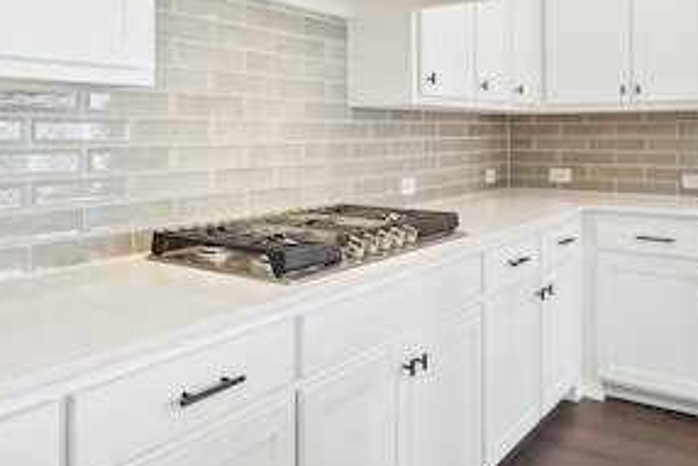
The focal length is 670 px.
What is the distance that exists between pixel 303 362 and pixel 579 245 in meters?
2.06

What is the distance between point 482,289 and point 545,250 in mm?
644

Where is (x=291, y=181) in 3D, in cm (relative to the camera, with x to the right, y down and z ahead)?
(-21, -20, 244)

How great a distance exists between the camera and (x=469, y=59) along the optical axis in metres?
2.90

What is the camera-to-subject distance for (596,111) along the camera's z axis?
139 inches

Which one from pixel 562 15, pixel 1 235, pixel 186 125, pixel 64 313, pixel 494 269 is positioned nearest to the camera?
pixel 64 313

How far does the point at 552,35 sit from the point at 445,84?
108 cm

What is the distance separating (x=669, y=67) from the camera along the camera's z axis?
124 inches

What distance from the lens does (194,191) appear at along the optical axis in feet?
6.76

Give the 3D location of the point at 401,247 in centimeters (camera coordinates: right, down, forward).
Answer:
(15, 3, 198)

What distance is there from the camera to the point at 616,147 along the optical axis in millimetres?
3718

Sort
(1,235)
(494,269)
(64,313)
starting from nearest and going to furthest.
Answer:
1. (64,313)
2. (1,235)
3. (494,269)

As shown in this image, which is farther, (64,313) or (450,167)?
(450,167)

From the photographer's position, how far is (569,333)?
3204 millimetres

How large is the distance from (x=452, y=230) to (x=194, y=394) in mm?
1225

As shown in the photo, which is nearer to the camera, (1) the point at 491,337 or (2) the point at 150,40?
(2) the point at 150,40

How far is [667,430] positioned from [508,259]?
3.98 feet

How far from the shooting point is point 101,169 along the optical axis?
1781 mm

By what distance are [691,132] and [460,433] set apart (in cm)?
220

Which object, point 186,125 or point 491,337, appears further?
point 491,337

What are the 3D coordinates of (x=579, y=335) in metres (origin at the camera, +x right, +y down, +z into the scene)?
(1.09, 0.46, 3.32)

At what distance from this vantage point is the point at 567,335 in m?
3.18

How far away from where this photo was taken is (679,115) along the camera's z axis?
11.5 feet
